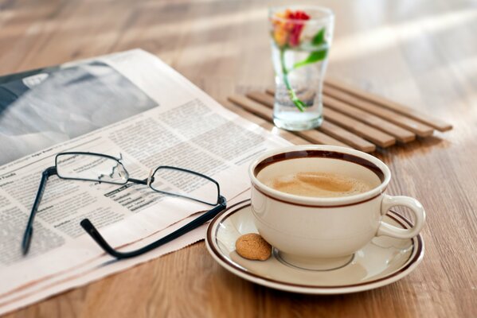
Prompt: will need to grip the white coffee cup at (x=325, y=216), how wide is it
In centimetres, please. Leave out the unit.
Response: 8.2

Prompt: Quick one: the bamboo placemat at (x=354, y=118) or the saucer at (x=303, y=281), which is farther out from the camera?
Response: bamboo placemat

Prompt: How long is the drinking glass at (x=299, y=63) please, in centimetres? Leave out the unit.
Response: 11.5

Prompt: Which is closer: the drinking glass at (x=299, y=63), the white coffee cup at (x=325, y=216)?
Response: white coffee cup

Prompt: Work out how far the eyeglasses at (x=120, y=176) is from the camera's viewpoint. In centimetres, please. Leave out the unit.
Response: 80.8

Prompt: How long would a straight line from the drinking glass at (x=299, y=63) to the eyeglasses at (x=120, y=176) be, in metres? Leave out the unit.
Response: 0.214

